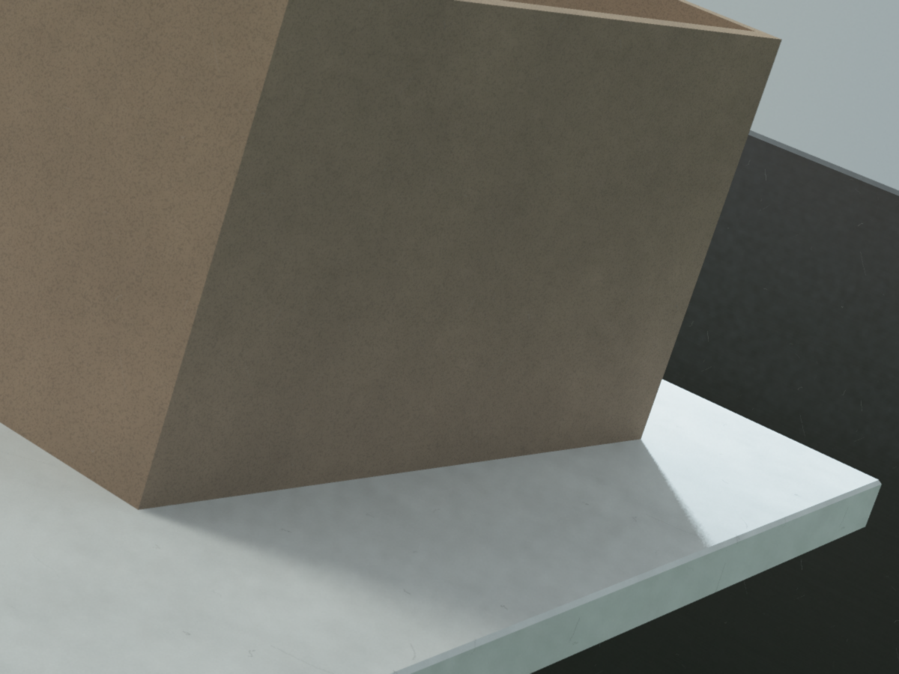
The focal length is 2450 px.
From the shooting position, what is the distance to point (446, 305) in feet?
3.565

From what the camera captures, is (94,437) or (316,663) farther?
(94,437)

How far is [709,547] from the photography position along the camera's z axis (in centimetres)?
115.0

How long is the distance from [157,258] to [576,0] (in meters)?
0.395

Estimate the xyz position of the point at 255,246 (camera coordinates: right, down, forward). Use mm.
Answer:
(-76, -36, 964)

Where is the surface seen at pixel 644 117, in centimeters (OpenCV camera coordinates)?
(9.2, -10.3, 115.2)

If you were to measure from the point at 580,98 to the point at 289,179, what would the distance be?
7.50 inches

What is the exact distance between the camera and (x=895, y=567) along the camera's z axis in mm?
1583

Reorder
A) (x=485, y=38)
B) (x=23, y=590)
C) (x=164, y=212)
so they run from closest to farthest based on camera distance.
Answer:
(x=23, y=590) → (x=164, y=212) → (x=485, y=38)

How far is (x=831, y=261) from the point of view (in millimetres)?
1587

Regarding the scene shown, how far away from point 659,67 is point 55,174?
11.97 inches

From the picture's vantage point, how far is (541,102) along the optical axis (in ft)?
3.541

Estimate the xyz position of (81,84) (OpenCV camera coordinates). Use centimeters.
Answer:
(-14.8, -10.1, 98.4)

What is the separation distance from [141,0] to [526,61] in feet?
0.594

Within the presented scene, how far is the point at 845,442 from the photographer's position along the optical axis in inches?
62.72

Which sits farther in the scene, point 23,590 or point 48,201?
point 48,201

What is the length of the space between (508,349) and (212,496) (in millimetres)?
192

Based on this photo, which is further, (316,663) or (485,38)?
(485,38)

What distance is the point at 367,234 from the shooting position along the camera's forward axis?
1019mm

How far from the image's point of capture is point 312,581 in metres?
0.961

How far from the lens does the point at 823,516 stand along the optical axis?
1.280 meters

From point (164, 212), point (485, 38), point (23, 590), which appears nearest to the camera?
point (23, 590)

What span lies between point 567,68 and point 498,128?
48mm
